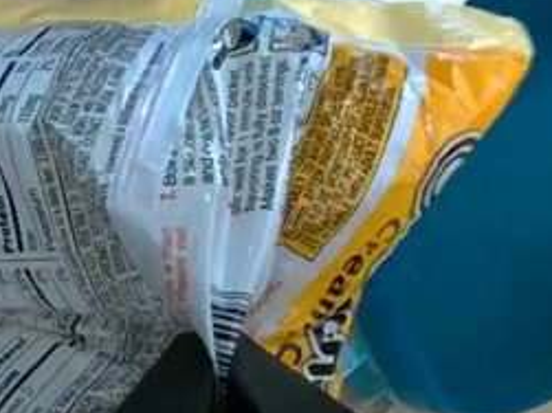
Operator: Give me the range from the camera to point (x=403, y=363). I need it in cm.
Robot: around 26.9 centimetres
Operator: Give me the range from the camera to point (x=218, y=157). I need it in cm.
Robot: around 9.8 centimetres
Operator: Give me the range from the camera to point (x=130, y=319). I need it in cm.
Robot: around 10.2 centimetres
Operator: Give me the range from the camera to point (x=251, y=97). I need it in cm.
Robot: around 10.1 centimetres
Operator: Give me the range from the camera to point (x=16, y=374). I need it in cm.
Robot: around 10.6 centimetres
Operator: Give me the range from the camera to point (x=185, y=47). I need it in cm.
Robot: around 10.3 centimetres
